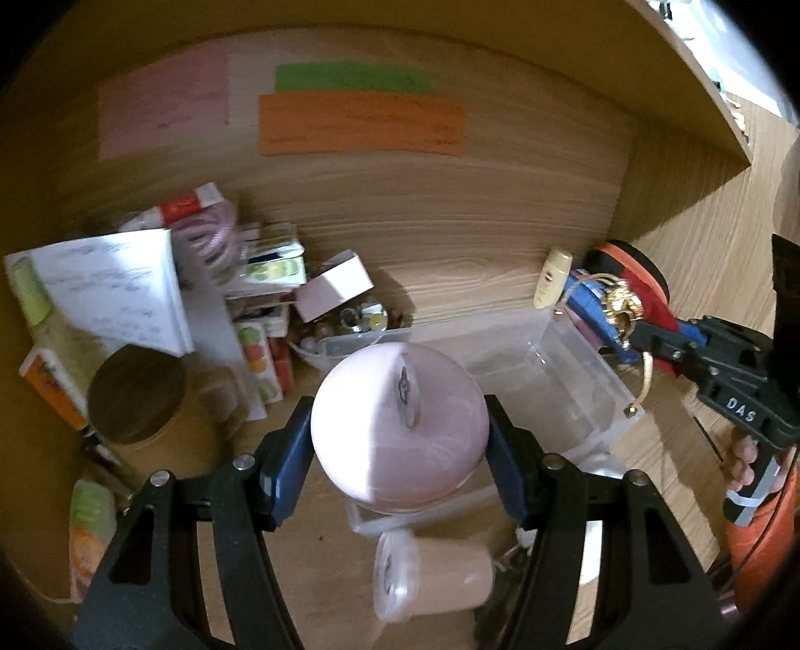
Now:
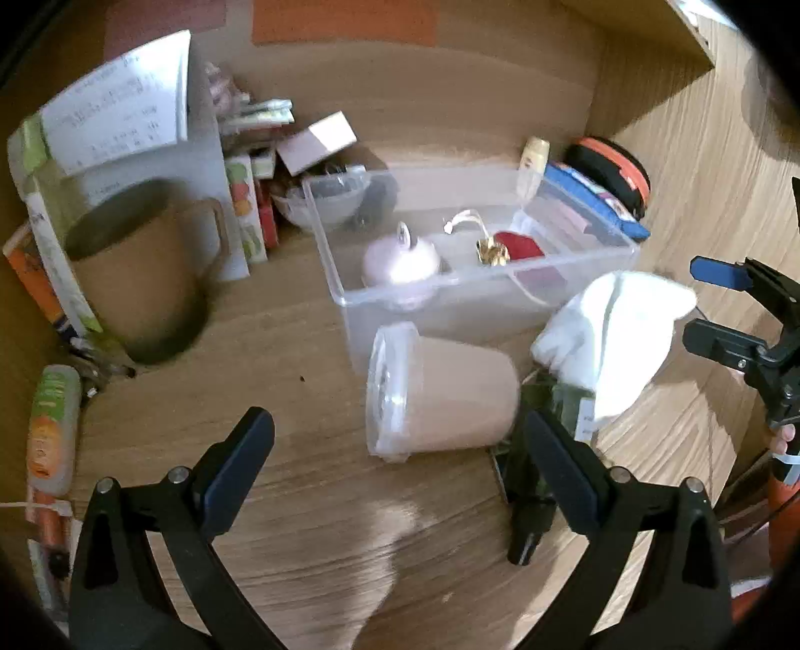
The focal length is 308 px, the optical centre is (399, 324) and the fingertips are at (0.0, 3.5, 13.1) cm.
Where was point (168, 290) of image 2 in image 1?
[194, 458]
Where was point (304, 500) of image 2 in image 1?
[324, 629]
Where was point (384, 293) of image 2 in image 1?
[392, 520]
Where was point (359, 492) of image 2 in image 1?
[368, 625]
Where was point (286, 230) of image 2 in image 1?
[303, 368]
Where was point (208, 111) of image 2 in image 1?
[211, 290]
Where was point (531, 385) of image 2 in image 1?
[507, 569]
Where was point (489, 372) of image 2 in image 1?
[472, 565]
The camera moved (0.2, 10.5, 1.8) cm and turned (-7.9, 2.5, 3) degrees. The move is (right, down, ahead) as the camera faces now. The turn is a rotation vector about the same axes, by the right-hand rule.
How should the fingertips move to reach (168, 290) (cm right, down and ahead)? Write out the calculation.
Same point in image 1: (194, 458)
Lens distortion: too large to triangulate
Depth by eye ~ 16.1 cm
Right of the camera ~ -15.3 cm
Down from the camera ~ -2.2 cm
Offset = (right, down, depth) - fingertips = (-15.3, -2.2, 16.1) - (0.0, 3.5, 13.1) = (-15.3, -5.7, 3.0) cm
Between the fingers? no
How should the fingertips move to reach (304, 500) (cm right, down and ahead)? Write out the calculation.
Same point in image 1: (324, 629)
Lens distortion: too large to triangulate
Depth by eye ~ 13.8 cm
Right of the camera ~ -5.0 cm
Down from the camera ~ 9.3 cm
Offset = (right, down, depth) - fingertips = (-5.0, 9.3, 13.8) - (0.0, 3.5, 13.1) = (-5.0, 5.8, 0.7) cm
Between the fingers? no
